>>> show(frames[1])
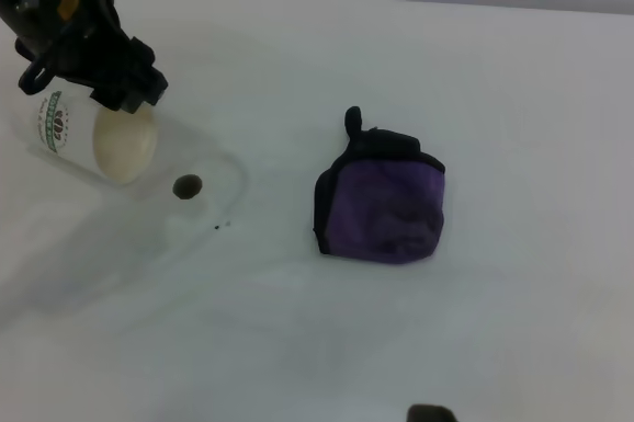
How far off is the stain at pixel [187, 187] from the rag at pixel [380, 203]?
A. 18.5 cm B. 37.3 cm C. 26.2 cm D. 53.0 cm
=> A.
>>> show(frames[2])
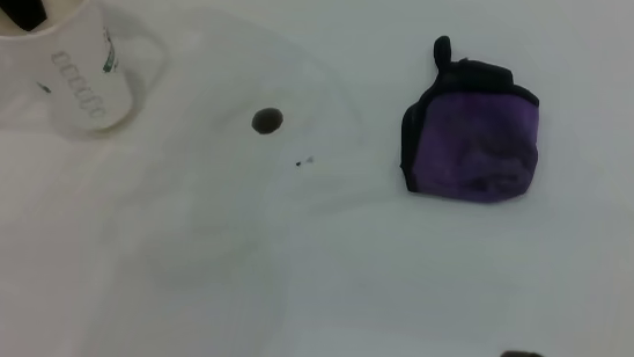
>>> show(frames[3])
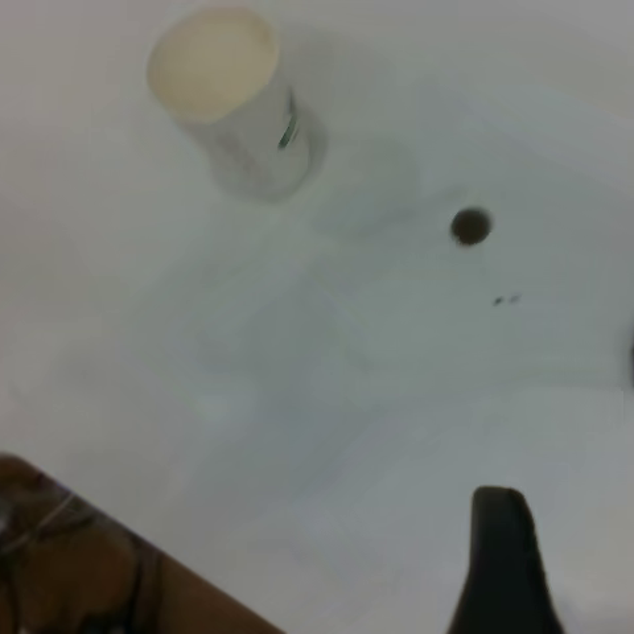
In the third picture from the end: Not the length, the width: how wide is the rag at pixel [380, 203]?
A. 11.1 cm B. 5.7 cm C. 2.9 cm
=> A.
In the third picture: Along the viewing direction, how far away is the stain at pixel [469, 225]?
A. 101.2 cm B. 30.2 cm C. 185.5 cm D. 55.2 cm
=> D.
